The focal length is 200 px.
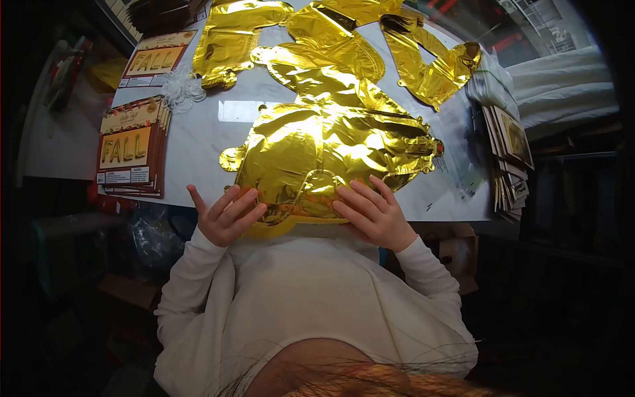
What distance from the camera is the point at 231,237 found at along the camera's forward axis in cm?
29.8

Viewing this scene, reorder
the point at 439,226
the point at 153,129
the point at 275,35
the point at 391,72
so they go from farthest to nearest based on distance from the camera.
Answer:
the point at 439,226, the point at 391,72, the point at 275,35, the point at 153,129

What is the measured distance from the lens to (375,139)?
37.3 centimetres

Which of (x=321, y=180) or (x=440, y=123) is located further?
(x=440, y=123)

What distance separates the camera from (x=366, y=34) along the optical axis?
1.219ft

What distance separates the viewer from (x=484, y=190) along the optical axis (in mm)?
440

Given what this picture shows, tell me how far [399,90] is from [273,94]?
0.888ft

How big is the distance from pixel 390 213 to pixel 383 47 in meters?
0.386

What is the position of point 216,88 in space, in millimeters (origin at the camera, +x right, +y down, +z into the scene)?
(-197, -195, 311)

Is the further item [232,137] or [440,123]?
[440,123]

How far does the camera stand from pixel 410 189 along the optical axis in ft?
1.281

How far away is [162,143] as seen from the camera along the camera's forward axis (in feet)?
0.931

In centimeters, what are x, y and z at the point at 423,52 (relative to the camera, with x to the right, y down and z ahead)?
(27.5, -37.3, 39.8)

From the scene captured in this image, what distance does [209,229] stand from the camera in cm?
29.7

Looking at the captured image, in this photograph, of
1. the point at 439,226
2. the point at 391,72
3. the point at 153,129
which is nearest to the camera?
the point at 153,129

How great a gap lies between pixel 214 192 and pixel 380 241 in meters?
0.299

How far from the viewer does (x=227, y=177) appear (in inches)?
12.67

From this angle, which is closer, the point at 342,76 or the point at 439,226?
the point at 342,76

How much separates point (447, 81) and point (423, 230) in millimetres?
576

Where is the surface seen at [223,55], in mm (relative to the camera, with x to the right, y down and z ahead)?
(-195, -272, 305)

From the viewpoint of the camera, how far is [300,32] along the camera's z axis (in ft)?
1.108

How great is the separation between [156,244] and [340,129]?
0.753 metres

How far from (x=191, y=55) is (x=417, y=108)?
511 mm
